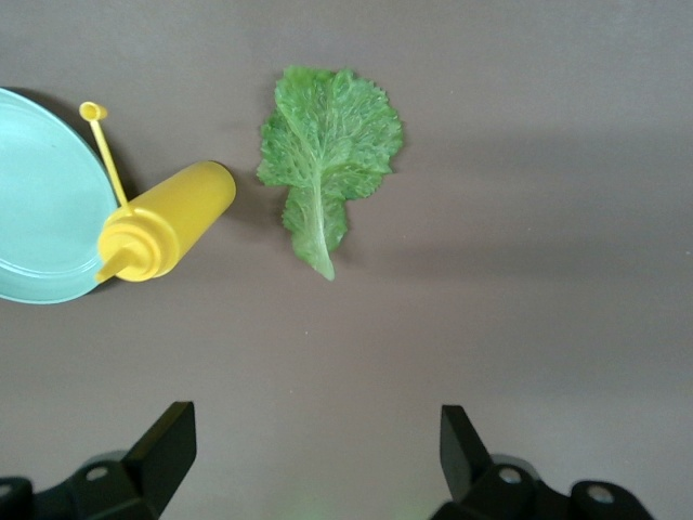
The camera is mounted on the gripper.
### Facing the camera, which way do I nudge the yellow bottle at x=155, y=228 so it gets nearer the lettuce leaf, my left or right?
left

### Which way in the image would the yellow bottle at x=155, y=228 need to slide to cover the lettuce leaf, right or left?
right

